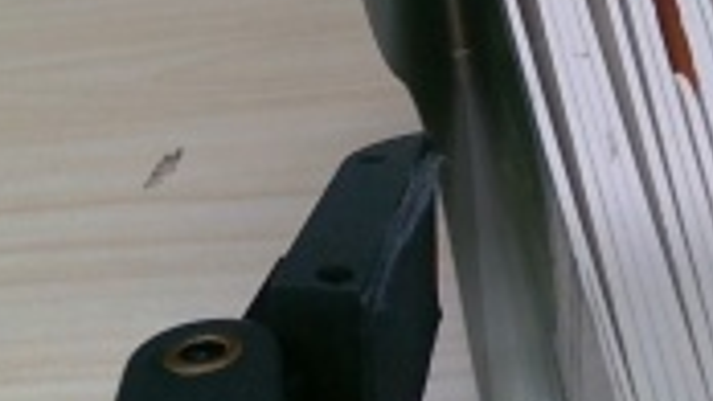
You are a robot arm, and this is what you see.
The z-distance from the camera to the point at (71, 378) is 22cm.
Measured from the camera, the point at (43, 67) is 30cm away.
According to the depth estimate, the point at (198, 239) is 25cm from the camera.
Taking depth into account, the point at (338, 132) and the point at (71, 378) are 9cm apart.
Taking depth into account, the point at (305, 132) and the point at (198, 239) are 4cm apart.
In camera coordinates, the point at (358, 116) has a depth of 27cm.
